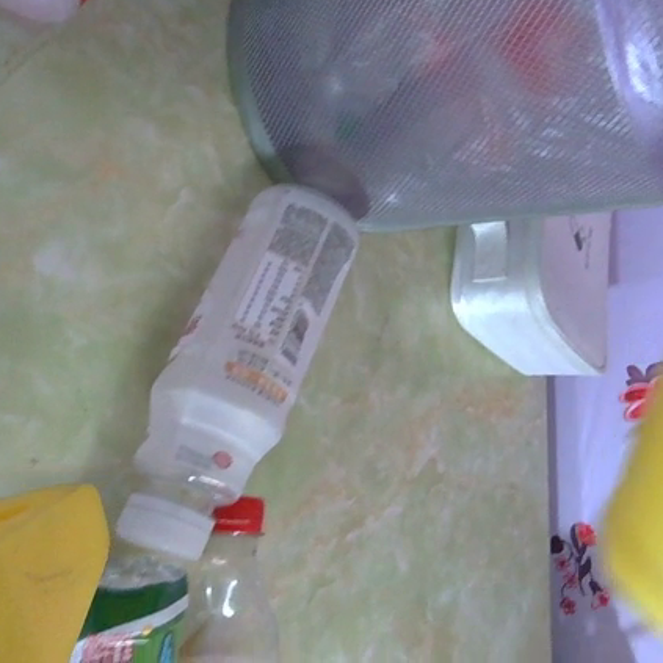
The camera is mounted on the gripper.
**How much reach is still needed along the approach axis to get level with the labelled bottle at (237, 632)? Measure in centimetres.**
Approx. 12.3 centimetres

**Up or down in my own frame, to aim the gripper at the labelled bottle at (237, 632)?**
Down

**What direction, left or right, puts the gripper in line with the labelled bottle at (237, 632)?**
Left

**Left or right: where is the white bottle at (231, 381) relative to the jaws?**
Left

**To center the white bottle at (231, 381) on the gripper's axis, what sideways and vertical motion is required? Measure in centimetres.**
8.4 centimetres to the left; 10.7 centimetres down

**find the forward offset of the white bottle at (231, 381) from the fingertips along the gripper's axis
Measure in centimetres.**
Approx. 15.9 centimetres

